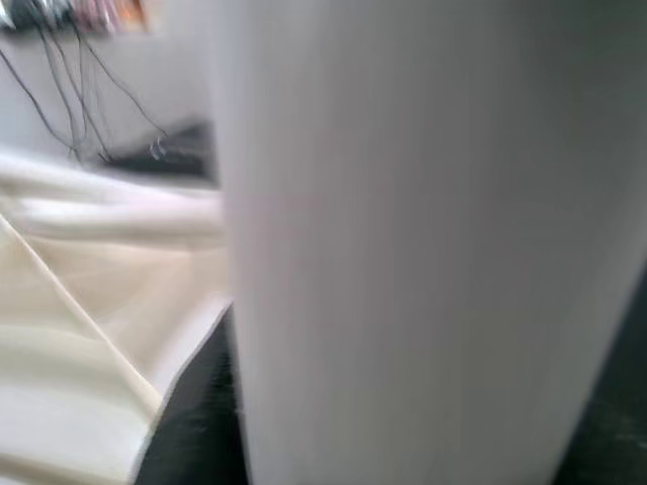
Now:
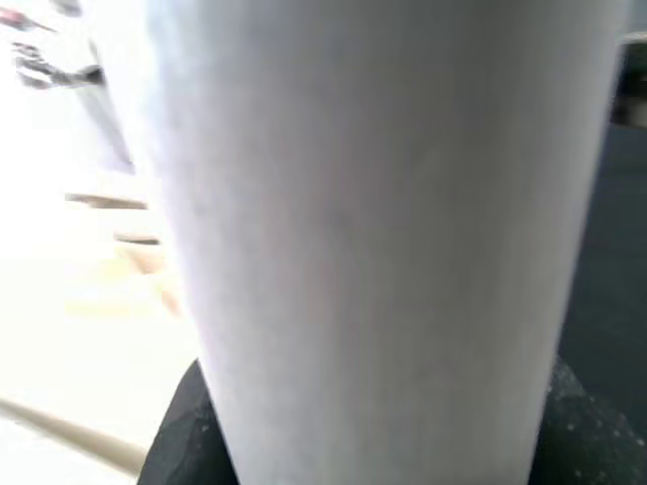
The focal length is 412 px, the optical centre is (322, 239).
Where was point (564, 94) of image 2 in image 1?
out of view
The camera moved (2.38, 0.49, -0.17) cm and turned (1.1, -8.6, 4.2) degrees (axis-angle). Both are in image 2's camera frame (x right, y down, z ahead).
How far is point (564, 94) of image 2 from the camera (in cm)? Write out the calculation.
Same point in image 1: out of view, so can't triangulate
Depth by eye: about 4.5 cm
